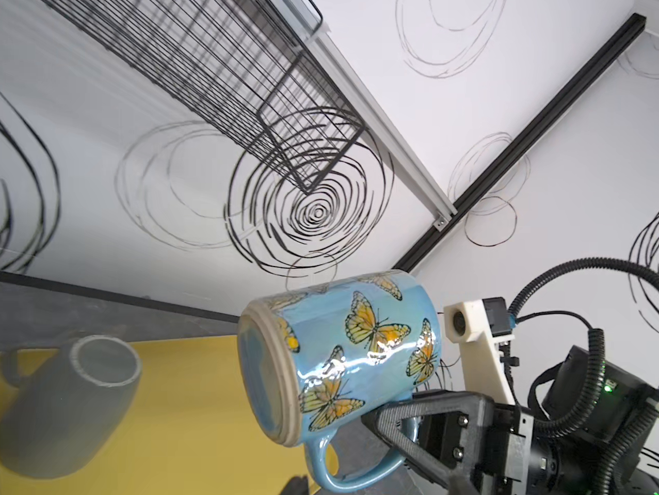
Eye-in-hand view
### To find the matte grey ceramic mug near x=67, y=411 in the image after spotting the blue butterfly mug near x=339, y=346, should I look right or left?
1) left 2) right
1)

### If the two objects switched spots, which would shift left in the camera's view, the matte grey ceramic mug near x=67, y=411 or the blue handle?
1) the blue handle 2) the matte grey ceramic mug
1)

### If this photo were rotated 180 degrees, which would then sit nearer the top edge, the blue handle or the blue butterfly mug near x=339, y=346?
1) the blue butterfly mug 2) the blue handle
2)

